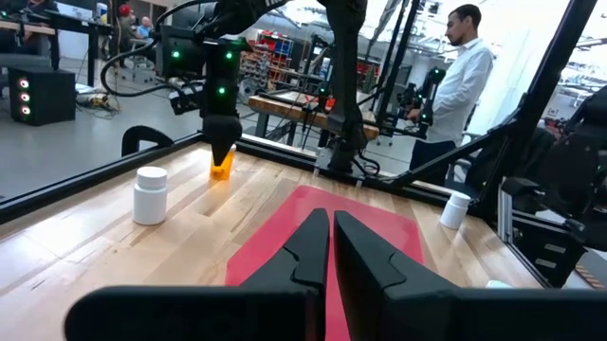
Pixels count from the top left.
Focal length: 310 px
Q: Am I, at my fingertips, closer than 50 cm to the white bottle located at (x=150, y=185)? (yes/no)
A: yes
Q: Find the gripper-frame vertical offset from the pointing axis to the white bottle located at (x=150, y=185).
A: 9.2 cm down
